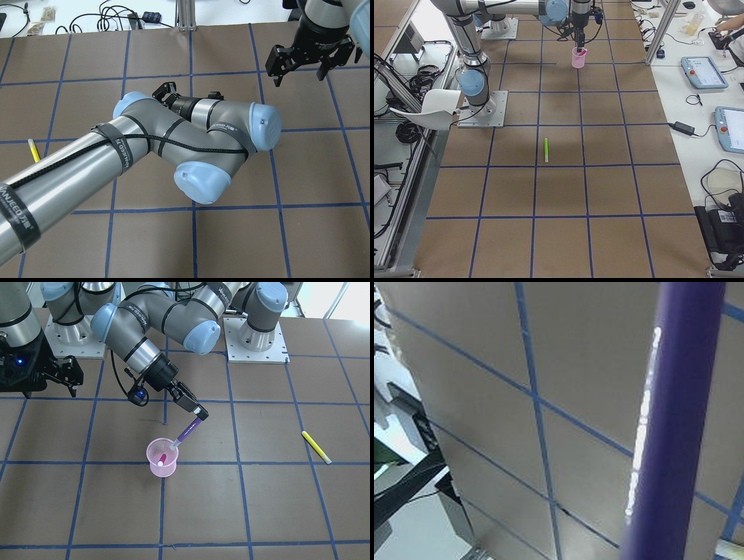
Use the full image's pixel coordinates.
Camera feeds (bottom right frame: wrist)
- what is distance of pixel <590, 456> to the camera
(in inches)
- Pixel <590, 456> sits about 26.6in away.
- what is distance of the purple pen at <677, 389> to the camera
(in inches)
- The purple pen at <677, 389> sits about 5.5in away.
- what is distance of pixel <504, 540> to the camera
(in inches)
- Pixel <504, 540> sits about 45.7in away.
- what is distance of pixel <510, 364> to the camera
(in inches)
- Pixel <510, 364> sits about 25.5in away.
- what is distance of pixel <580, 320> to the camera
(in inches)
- Pixel <580, 320> sits about 20.1in away.
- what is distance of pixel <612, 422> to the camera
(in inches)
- Pixel <612, 422> sits about 23.4in away.
